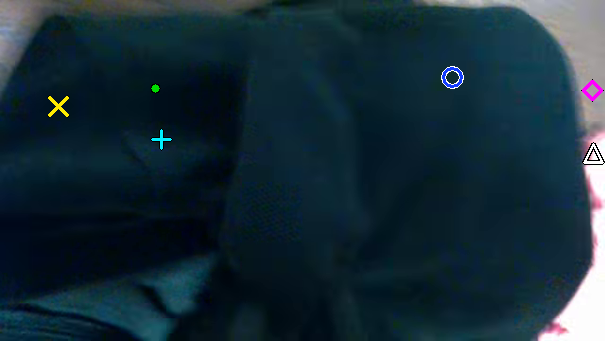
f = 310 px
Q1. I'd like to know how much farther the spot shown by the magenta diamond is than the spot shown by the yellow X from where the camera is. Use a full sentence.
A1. Behind the spot shown by the yellow X, at a greater camera distance, sits the spot shown by the magenta diamond, by 28.3 centimeters.

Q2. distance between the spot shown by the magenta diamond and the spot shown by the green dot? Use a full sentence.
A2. The spot shown by the green dot lies at a distance from the spot shown by the magenta diamond of about 49.0 centimeters.

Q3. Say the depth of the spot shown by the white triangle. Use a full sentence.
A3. The spot shown by the white triangle sits 35.3 centimeters from the camera.

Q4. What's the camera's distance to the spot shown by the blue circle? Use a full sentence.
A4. The scene depth at the spot shown by the blue circle is 11.1 centimeters.

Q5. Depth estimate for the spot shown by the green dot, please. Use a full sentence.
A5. The distance from the camera to the spot shown by the green dot is 9.1 centimeters.

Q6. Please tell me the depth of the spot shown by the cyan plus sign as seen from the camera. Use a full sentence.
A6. The spot shown by the cyan plus sign appears at a camera distance of 9.4 centimeters.

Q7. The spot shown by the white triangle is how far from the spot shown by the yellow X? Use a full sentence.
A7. Measured in 3D, the distance from the spot shown by the yellow X to the spot shown by the white triangle is 48.8 centimeters.

